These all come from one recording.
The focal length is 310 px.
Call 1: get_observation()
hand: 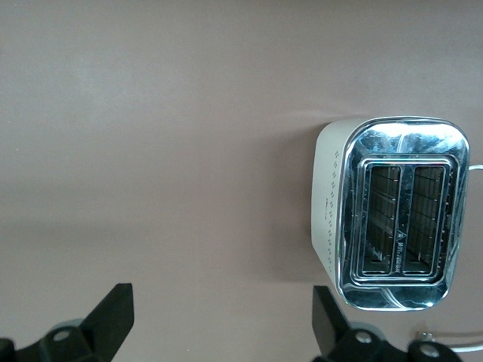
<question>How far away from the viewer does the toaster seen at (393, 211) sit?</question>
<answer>~0.377m.</answer>
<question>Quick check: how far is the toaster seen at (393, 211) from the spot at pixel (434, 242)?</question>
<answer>~0.066m.</answer>
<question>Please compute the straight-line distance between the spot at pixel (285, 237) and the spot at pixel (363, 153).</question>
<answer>~0.256m.</answer>
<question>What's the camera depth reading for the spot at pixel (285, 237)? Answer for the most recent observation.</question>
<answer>~0.559m.</answer>
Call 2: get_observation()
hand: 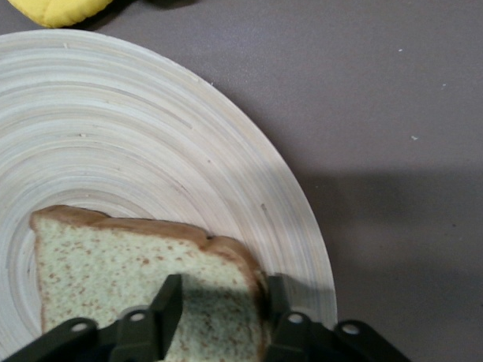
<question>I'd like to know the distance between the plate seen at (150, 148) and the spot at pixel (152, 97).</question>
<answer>~0.029m.</answer>
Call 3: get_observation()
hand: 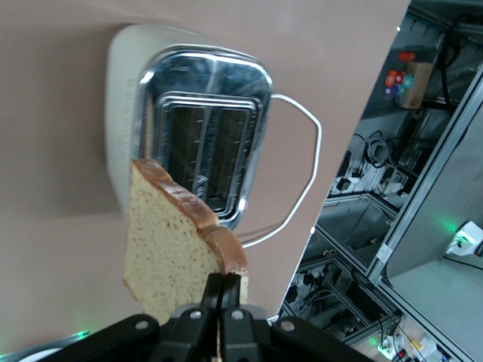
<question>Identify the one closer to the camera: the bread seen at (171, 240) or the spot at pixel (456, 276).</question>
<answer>The bread seen at (171, 240).</answer>
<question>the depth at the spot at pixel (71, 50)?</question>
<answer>~0.380m.</answer>
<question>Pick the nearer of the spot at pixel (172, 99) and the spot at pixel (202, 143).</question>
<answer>The spot at pixel (172, 99).</answer>
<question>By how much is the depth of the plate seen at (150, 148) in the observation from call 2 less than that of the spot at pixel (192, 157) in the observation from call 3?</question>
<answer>0.185m.</answer>
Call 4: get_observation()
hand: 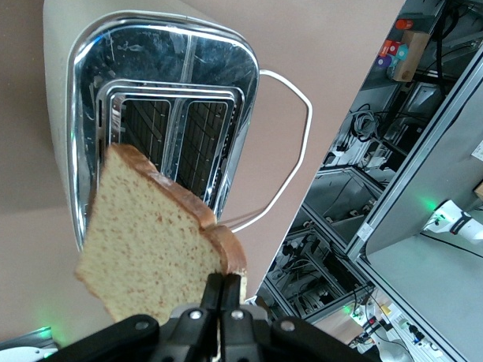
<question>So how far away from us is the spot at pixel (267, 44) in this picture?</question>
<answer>~0.458m.</answer>
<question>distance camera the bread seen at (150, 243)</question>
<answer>~0.192m.</answer>
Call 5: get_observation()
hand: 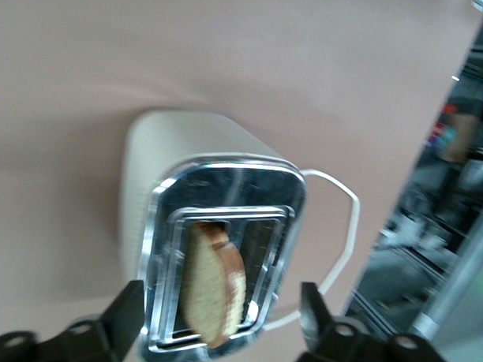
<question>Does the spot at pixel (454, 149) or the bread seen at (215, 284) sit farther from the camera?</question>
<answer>The spot at pixel (454, 149).</answer>
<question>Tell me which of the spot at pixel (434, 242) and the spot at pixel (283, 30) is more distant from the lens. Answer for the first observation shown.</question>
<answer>The spot at pixel (283, 30).</answer>
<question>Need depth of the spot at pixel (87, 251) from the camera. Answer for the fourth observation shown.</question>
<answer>~0.233m.</answer>
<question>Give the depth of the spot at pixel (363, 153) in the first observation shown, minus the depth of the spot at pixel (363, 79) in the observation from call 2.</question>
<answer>0.188m.</answer>
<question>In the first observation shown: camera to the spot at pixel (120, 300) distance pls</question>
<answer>~0.135m.</answer>
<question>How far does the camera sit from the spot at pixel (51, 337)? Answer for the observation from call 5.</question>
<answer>~0.457m.</answer>
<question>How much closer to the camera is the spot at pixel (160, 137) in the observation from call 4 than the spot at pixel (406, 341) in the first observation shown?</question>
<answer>0.329m.</answer>
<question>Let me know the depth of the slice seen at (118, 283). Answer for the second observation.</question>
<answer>~0.162m.</answer>
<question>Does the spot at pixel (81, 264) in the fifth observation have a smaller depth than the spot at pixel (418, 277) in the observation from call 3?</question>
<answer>Yes.</answer>
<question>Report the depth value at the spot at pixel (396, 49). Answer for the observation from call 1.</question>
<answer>~0.497m.</answer>
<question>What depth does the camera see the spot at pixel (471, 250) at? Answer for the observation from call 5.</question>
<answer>~1.039m.</answer>
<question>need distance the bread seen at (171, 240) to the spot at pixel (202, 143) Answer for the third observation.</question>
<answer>~0.179m.</answer>
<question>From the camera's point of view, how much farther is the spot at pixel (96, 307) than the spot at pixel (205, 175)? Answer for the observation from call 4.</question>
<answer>~0.303m.</answer>
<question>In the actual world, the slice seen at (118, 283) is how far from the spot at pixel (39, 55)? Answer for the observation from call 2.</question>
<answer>~0.124m.</answer>
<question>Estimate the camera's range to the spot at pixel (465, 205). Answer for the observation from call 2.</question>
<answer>~0.163m.</answer>
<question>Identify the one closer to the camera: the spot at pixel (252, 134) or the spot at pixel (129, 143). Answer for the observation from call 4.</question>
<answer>The spot at pixel (129, 143).</answer>
